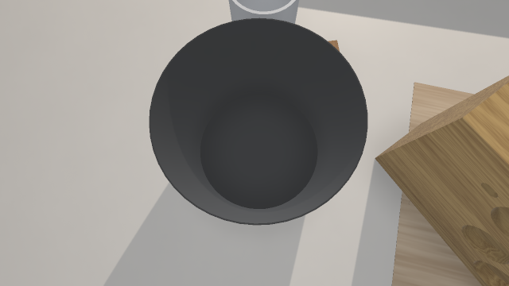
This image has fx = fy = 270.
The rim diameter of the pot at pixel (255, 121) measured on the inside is 16.1 cm.
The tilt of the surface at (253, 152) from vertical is 90°.
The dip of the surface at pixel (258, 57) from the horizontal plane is 85°.
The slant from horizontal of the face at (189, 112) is 85°.
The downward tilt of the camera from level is 76°.
